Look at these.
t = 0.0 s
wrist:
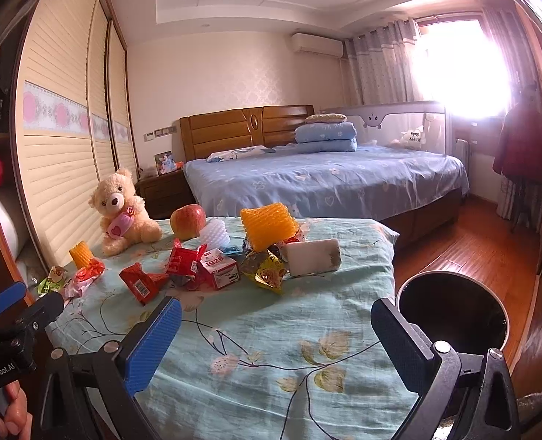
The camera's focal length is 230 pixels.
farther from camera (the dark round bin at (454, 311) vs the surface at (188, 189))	The surface at (188, 189)
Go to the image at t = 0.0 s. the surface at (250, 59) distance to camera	2.42 metres
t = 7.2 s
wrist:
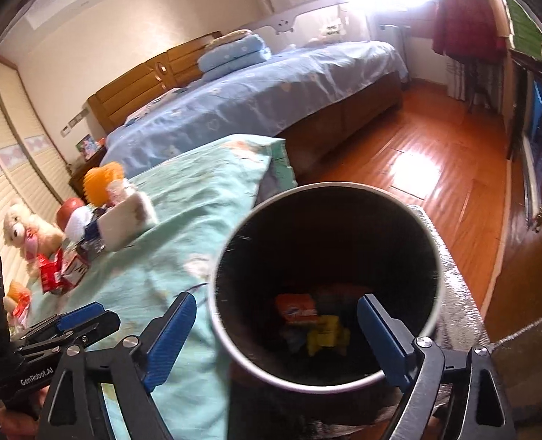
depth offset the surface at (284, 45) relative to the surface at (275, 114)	1.05 metres
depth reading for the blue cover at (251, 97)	0.66 metres
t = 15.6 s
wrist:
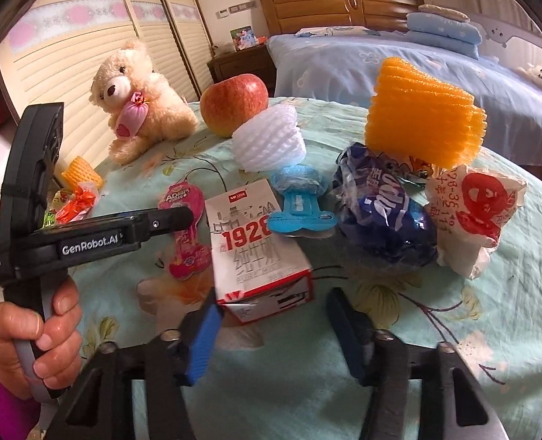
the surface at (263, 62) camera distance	1.65 metres
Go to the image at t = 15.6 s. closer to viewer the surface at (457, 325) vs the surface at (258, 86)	The surface at (457, 325)
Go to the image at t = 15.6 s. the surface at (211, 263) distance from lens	0.16 metres
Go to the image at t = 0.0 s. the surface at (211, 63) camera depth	2.26 metres
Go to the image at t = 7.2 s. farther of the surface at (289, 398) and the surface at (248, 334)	The surface at (248, 334)
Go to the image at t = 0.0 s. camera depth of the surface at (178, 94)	2.24 metres
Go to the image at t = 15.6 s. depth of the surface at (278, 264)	0.11 metres
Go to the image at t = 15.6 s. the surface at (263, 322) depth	0.12 metres
